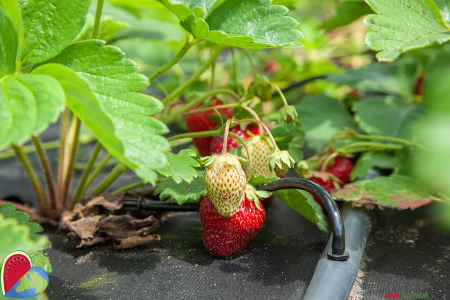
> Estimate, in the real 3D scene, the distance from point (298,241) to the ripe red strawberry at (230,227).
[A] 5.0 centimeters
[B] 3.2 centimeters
A
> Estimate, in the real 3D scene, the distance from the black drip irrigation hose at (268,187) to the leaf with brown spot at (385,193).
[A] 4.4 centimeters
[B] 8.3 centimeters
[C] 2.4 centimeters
B
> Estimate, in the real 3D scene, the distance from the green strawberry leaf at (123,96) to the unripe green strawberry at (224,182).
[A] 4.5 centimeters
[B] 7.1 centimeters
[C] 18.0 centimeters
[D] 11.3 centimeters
B
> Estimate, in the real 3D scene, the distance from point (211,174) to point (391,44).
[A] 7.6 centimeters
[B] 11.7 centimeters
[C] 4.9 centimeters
B
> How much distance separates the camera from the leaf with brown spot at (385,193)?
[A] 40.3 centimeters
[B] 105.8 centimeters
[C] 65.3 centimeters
A
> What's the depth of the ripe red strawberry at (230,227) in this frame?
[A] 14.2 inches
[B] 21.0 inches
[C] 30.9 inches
A
